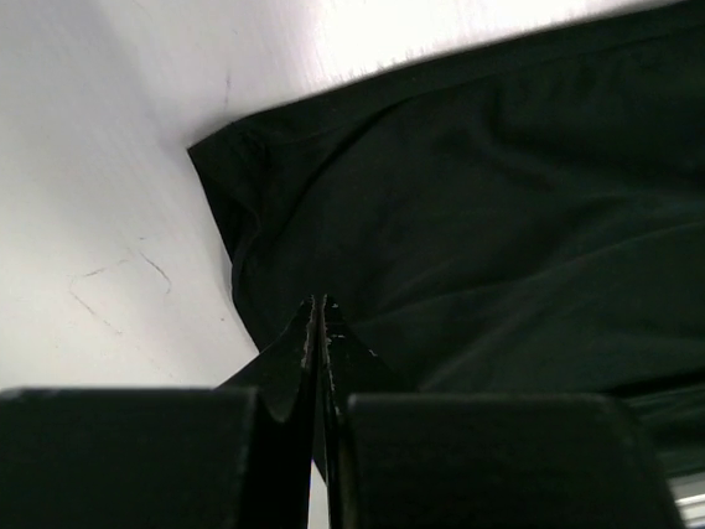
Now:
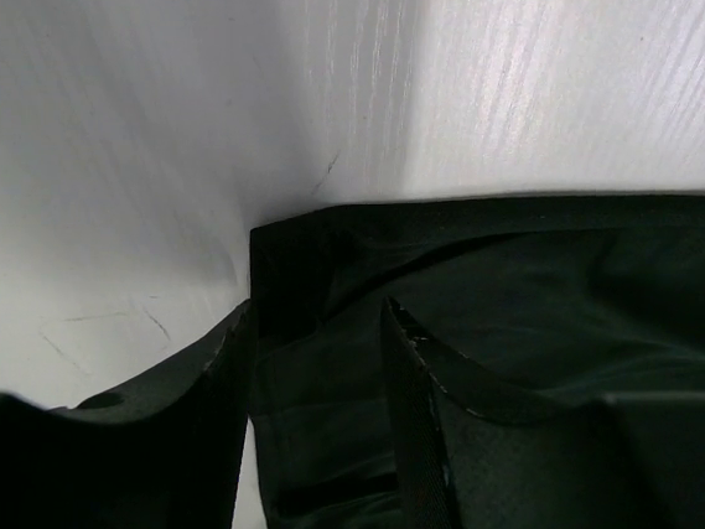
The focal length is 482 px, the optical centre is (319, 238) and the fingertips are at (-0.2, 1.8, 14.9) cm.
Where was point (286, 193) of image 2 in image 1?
[205, 112]
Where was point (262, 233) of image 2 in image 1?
[198, 152]
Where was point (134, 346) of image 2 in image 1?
[144, 292]
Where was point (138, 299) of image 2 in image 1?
[131, 243]
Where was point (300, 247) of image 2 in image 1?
[232, 159]
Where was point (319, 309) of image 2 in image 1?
[273, 220]
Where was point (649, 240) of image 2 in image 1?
[534, 82]
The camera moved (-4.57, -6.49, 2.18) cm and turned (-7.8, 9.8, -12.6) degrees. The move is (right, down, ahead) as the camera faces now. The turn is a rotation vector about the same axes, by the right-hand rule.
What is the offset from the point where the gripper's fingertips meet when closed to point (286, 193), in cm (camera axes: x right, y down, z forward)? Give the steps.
In image 1: (205, 112)
Lens distortion: small
Without the rotation = (205, 112) rotated by (7.8, -9.8, 12.6) degrees = (147, -4)
Parallax in y = -4 - 193 = -197 px
Pixels from centre = -4 - 238 = -242 px
Depth = (focal length × move down - pixels from centre × move ahead) / parallax = (482 × (-6.49) - (-242) × 2.18) / (-197) = (-3128.18 - (-527.56)) / (-197) = -2600.62 / (-197) = 13.2 cm
Right of the camera = (x - centre x) × depth / focal length = (286 - 319) × 13.2 / 482 = -0.9 cm
Down from the camera = (y - centre y) × depth / focal length = (193 - 238) × 13.2 / 482 = -1.2 cm
Offset = (right, down, depth) - fingertips = (-0.9, -1.2, 13.2) - (-0.2, 1.8, 14.9) = (-0.7, -3.0, -1.7) cm
Between the fingers? no
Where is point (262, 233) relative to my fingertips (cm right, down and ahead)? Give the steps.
In image 1: (198, 152)
Lens distortion: small
Without the rotation = (198, 152) rotated by (7.8, -9.8, 12.6) degrees = (131, 38)
Parallax in y = 38 - 233 = -195 px
Pixels from centre = 38 - 238 = -200 px
Depth = (focal length × move down - pixels from centre × move ahead) / parallax = (482 × (-6.49) - (-200) × 2.18) / (-195) = (-3128.18 - (-436)) / (-195) = -2692.18 / (-195) = 13.8 cm
Right of the camera = (x - centre x) × depth / focal length = (262 - 319) × 13.8 / 482 = -1.6 cm
Down from the camera = (y - centre y) × depth / focal length = (233 - 238) × 13.8 / 482 = -0.1 cm
Offset = (right, down, depth) - fingertips = (-1.6, -0.1, 13.8) - (-0.2, 1.8, 14.9) = (-1.4, -1.9, -1.1) cm
Between the fingers? no
